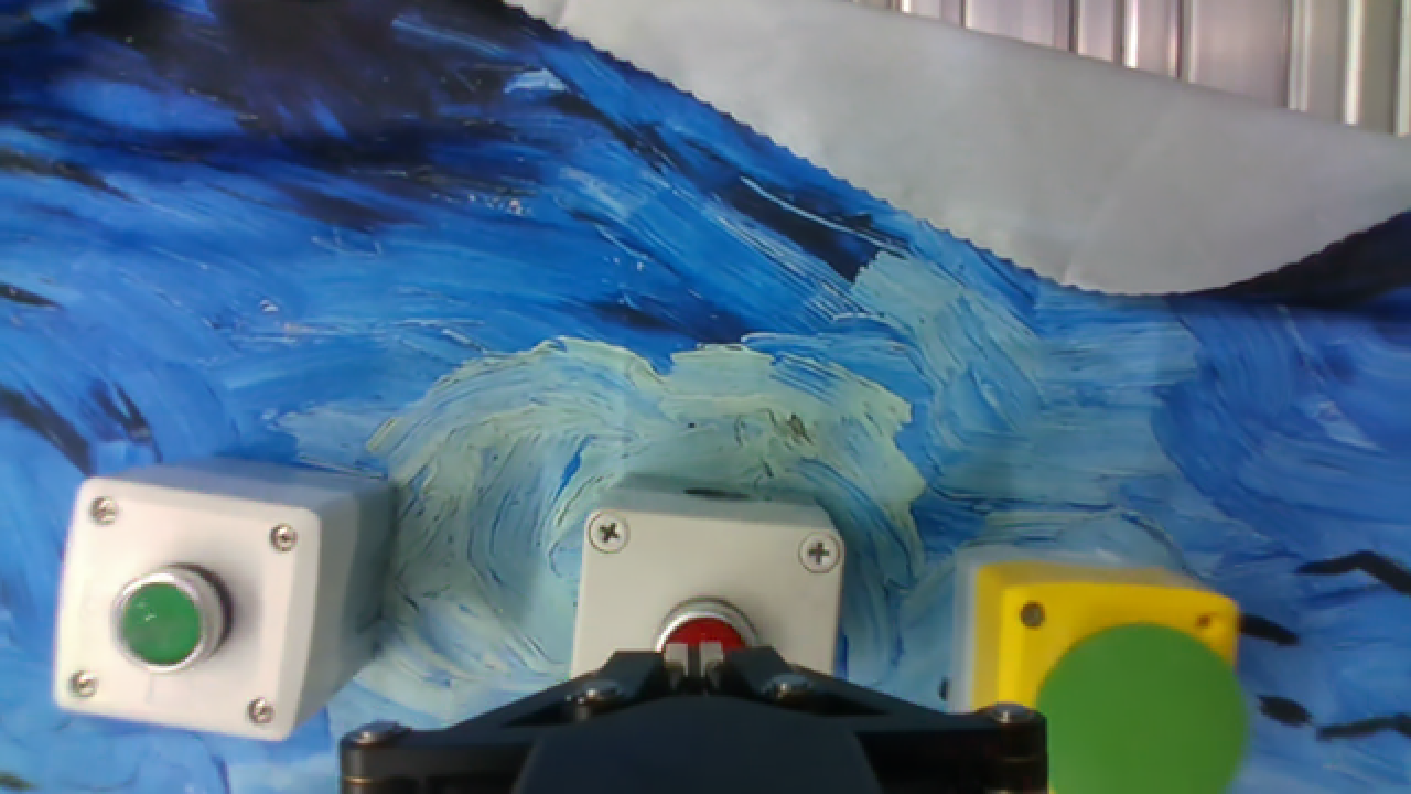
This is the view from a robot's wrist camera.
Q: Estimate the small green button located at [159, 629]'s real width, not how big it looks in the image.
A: Roughly 2.2 centimetres.
